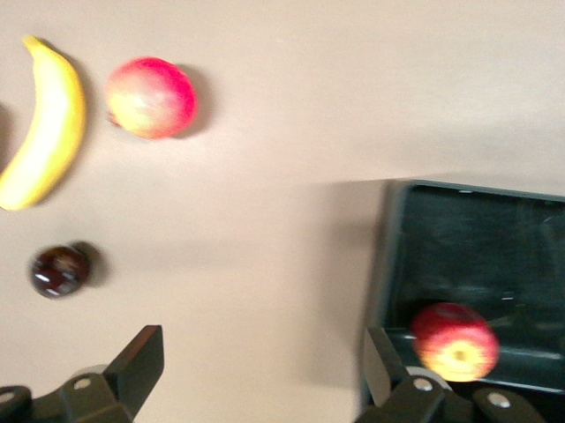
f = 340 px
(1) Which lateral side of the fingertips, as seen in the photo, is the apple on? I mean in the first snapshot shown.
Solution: right
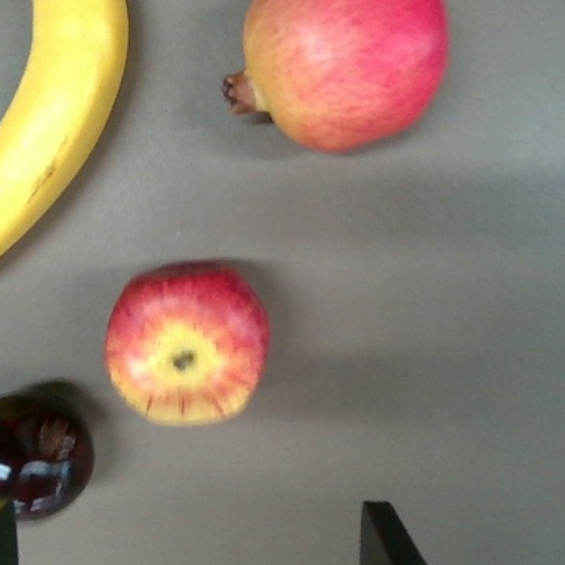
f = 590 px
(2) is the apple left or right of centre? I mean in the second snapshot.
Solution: left
